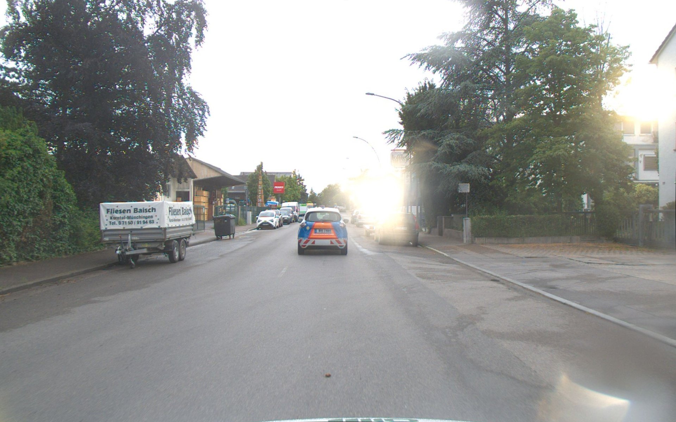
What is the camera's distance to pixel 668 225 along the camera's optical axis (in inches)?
1005

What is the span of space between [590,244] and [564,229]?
1288 mm

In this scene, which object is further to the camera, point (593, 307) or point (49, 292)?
point (49, 292)

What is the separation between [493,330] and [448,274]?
719 cm

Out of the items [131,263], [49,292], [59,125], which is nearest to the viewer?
[49,292]

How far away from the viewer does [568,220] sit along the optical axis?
2968 centimetres

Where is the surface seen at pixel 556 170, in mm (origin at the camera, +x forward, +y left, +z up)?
(24257, -9097, 1521)

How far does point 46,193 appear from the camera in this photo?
17245 mm

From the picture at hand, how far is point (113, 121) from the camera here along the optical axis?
23.2m

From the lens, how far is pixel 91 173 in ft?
70.6

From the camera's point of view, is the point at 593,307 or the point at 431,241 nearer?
the point at 593,307

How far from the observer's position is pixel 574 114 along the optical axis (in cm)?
2380

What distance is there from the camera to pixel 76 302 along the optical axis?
10.1m

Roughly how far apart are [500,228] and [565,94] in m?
6.07

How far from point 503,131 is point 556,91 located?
9.04ft

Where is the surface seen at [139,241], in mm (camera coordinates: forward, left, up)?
(16090, 5757, -914)

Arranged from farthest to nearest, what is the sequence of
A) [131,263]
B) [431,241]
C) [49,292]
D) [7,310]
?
1. [431,241]
2. [131,263]
3. [49,292]
4. [7,310]

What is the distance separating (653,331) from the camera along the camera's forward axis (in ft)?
24.9

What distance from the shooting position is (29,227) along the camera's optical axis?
15753mm

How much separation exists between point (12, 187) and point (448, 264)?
12.2 metres

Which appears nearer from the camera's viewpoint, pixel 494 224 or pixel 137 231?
pixel 137 231

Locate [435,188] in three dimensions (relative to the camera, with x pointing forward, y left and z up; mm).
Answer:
(32654, -5280, 1050)

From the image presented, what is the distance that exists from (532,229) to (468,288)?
13782 mm
